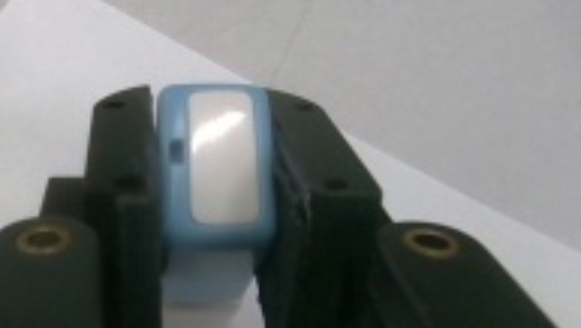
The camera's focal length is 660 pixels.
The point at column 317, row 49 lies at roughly 0.17 m from the camera.
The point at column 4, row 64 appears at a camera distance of 0.14 m.
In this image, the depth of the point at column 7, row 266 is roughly 0.07 m.
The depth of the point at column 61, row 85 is 0.14 m.
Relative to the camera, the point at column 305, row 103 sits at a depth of 0.11 m.
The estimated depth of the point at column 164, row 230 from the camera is 0.09 m.
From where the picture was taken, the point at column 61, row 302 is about 0.06 m away.
